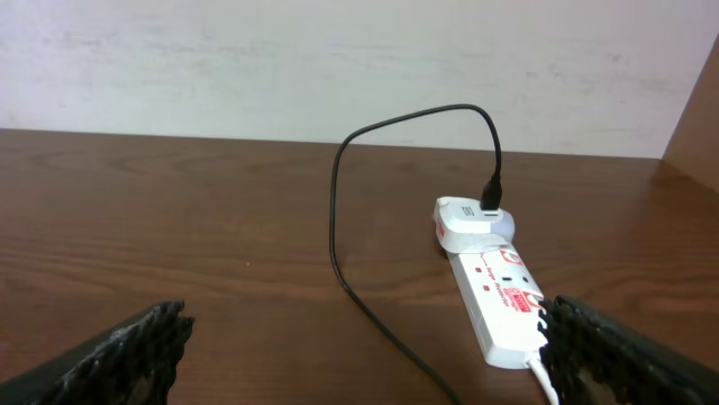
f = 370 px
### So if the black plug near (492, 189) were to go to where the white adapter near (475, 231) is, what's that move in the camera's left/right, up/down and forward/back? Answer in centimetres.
2.1 cm to the left / 3.9 cm down / 1.4 cm back

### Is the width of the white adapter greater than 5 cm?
yep

